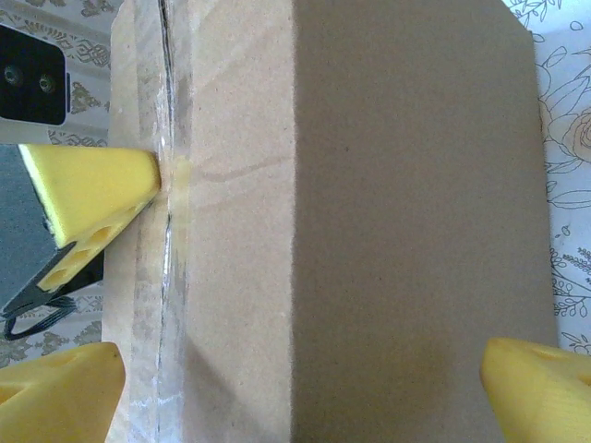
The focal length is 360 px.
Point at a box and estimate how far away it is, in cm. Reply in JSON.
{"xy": [335, 248], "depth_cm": 7.3}
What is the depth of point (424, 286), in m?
0.094
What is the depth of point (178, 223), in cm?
10.8
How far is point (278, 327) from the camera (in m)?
0.069
